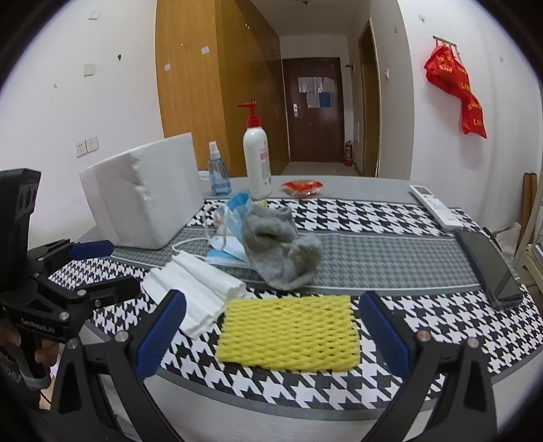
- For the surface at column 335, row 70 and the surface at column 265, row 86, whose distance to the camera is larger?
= surface at column 335, row 70
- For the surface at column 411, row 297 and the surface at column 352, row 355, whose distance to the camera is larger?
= surface at column 411, row 297
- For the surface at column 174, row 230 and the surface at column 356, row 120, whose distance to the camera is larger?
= surface at column 356, row 120
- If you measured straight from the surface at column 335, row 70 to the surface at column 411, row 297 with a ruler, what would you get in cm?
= 394.4
